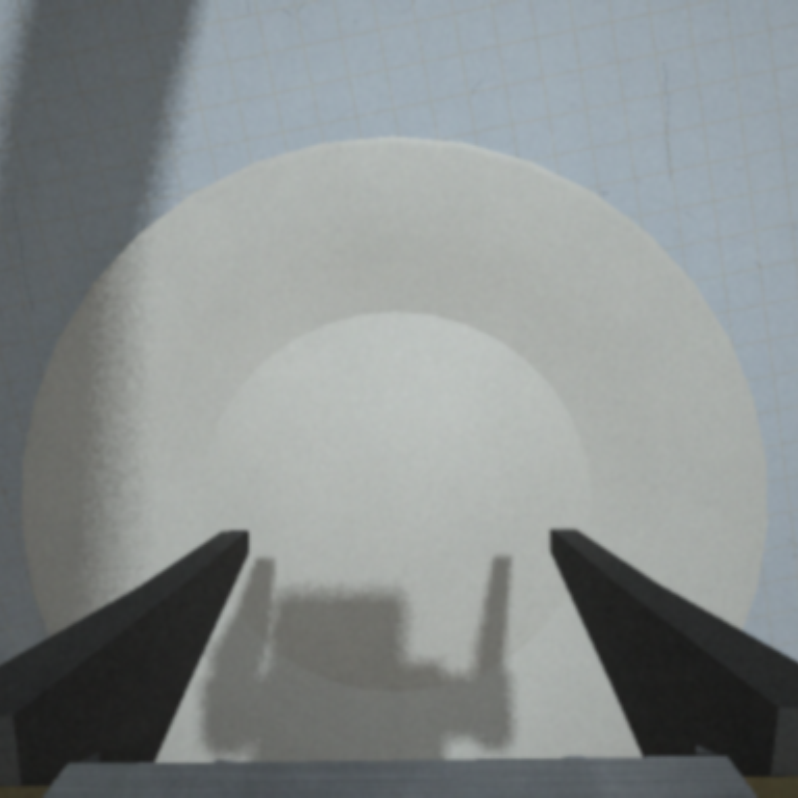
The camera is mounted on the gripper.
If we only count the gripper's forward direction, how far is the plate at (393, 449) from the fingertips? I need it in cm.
~6 cm

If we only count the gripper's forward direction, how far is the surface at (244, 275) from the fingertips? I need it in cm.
~6 cm

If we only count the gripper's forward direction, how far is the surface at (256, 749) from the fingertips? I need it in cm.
~5 cm

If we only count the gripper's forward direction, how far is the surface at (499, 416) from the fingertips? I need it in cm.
~6 cm

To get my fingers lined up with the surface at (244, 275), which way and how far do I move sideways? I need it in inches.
left 2 in

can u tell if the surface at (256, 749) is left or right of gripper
left

